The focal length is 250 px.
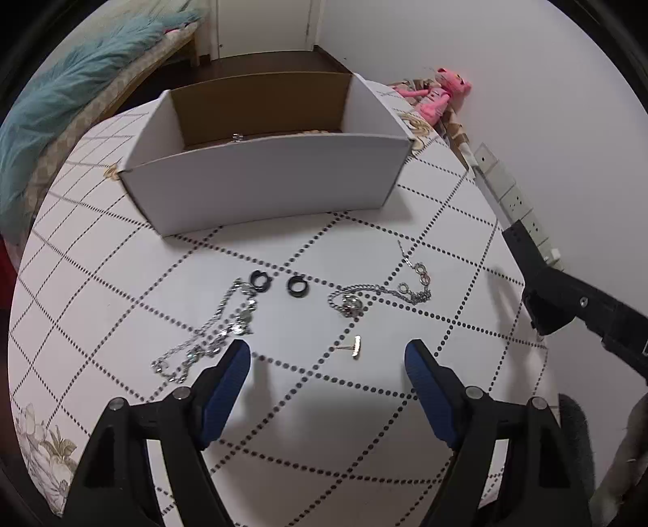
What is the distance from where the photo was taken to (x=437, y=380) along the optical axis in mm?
81

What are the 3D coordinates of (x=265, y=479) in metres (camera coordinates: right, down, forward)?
(-0.035, 0.116, 0.103)

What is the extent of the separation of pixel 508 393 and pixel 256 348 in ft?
0.628

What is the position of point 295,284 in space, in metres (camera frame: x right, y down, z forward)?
(-0.019, 0.006, 0.157)

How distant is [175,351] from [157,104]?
18.6 cm

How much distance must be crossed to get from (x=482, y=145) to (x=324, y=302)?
763 millimetres

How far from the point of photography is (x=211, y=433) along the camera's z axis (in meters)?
0.064

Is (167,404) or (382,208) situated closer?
(167,404)

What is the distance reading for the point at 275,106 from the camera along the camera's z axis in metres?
0.193

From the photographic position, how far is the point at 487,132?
0.538 m

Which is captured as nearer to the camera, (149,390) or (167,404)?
(167,404)

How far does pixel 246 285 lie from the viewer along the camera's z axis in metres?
0.152

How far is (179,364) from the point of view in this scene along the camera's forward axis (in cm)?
12.4

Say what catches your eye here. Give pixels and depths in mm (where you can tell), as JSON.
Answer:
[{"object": "silver chain necklace", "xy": [211, 332]}, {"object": "white cardboard box", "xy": [267, 182], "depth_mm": 142}, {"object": "small gold bar pin", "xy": [355, 347], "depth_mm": 145}, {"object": "ring", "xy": [305, 286]}]

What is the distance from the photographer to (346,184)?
16.1 cm

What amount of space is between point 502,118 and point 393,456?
2.625 ft

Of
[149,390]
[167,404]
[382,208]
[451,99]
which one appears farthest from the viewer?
[451,99]

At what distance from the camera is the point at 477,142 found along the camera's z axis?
590 mm
